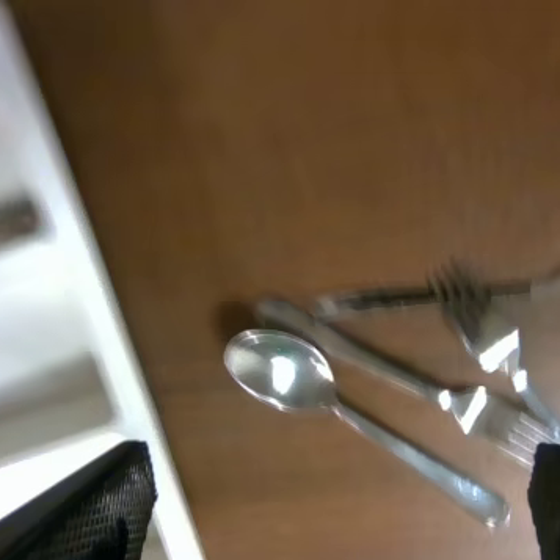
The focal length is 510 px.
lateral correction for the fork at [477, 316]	right
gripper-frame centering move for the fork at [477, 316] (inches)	right 3.1; down 2.7
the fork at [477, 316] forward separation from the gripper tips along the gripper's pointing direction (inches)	7.2
